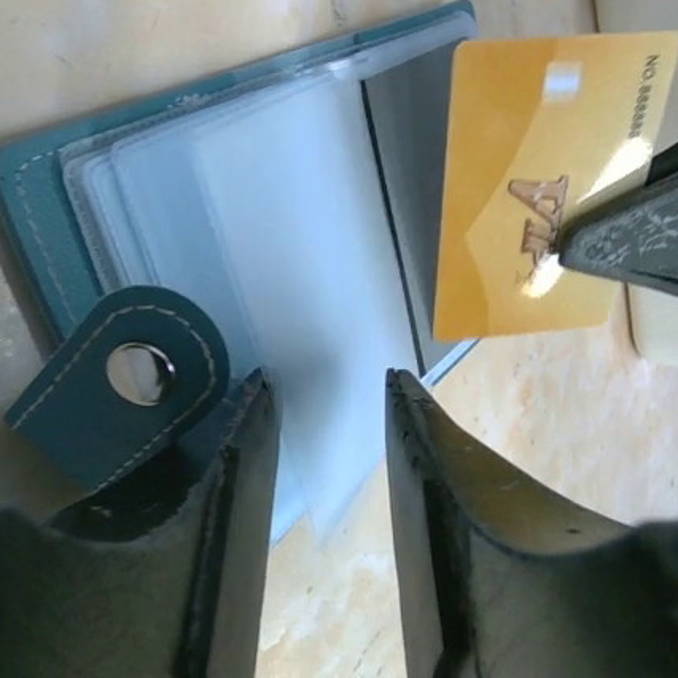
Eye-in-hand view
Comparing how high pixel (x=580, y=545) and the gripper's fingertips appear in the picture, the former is lower.
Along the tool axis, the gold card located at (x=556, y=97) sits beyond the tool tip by 6.0 centimetres.
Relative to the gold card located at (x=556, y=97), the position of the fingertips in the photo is lower.
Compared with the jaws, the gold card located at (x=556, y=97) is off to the right.
